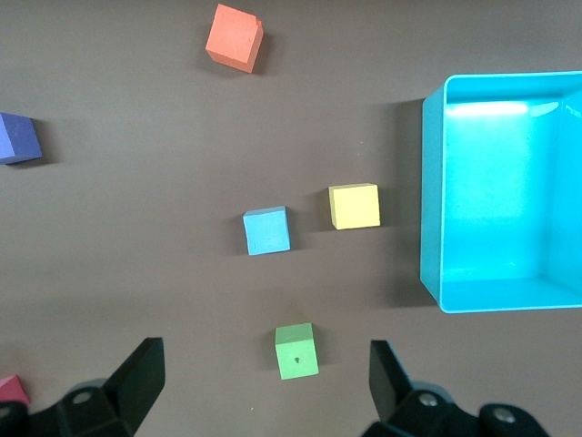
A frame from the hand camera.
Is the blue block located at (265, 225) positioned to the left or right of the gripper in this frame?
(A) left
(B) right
A
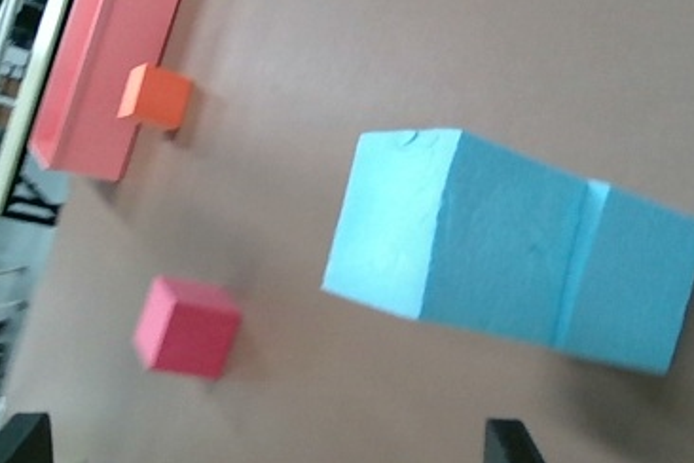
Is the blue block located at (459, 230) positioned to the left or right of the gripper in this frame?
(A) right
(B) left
A
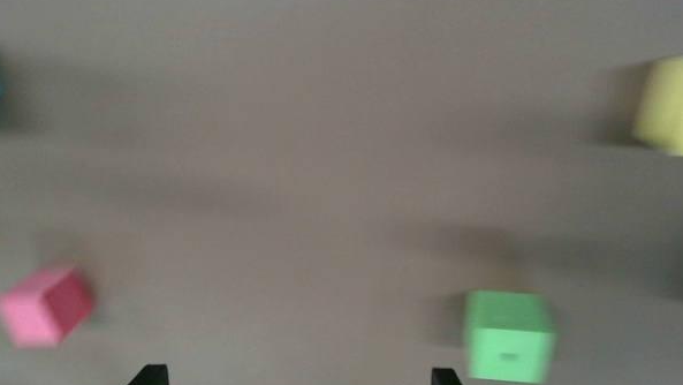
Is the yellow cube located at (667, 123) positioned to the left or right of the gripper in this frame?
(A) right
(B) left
A
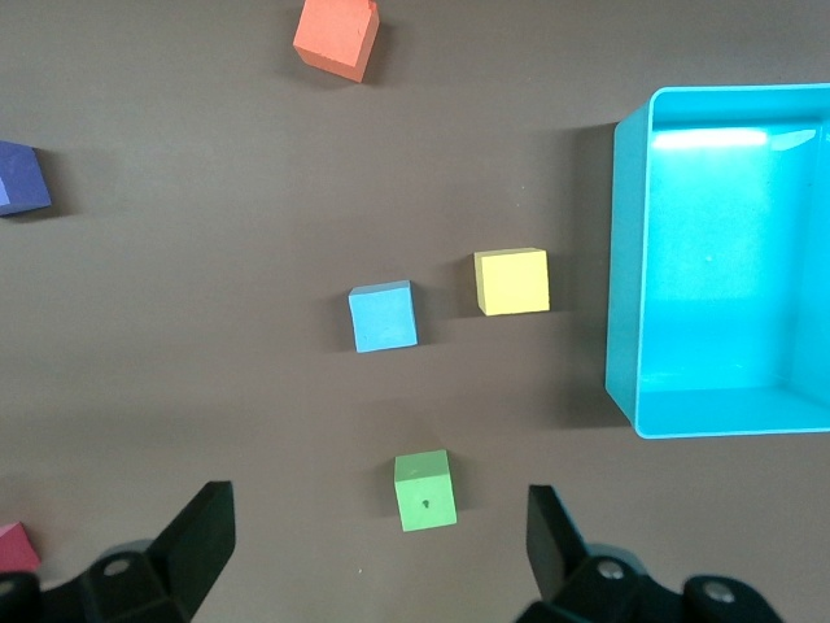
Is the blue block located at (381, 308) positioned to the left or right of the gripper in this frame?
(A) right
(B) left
B
